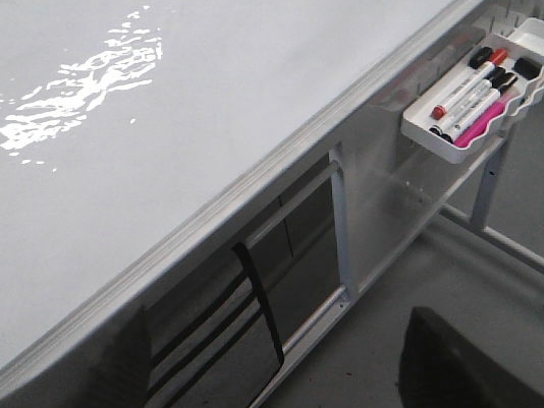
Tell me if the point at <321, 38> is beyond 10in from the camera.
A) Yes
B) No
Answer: A) Yes
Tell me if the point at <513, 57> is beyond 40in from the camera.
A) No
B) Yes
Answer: A) No
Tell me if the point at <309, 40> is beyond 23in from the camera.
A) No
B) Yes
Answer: A) No
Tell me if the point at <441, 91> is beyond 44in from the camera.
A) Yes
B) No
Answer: B) No
